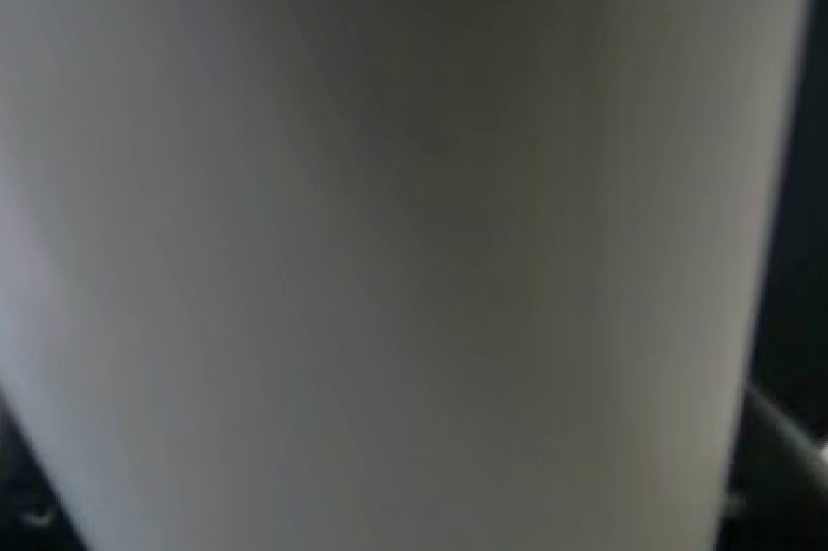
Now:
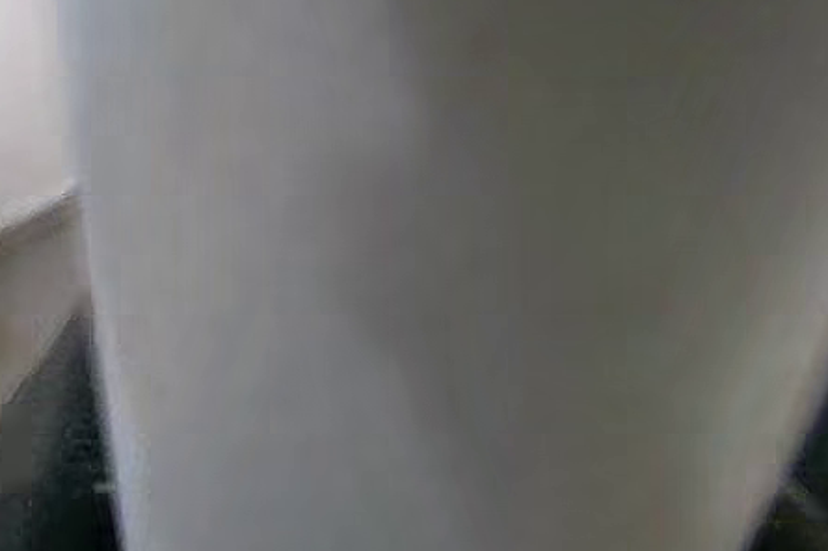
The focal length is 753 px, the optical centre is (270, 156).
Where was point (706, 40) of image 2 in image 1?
out of view
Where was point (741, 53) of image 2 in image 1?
out of view
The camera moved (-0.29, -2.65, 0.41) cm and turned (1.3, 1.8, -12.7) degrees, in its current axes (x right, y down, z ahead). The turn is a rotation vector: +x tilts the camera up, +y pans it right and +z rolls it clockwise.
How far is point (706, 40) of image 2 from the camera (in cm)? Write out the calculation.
In image 1: out of view, so can't triangulate
Depth by eye: about 4.5 cm
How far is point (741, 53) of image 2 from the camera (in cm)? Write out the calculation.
In image 1: out of view, so can't triangulate
Depth by eye: about 4.6 cm
